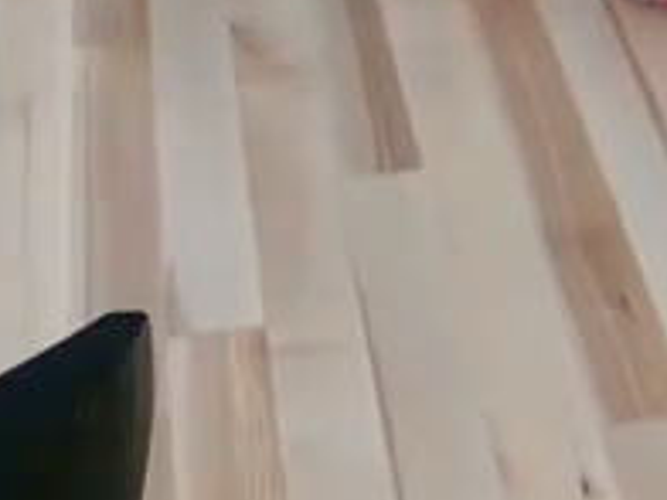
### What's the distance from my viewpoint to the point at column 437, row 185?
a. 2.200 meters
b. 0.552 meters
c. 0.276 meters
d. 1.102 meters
b.

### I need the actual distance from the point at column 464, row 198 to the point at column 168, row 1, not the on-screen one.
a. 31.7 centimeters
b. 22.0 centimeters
b.

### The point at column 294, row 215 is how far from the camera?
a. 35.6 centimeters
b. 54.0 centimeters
b.

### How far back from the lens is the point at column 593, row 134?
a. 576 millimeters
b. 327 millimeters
a.

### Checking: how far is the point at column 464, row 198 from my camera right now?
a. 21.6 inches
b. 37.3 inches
a.

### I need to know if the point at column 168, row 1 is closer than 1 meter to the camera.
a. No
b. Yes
b.

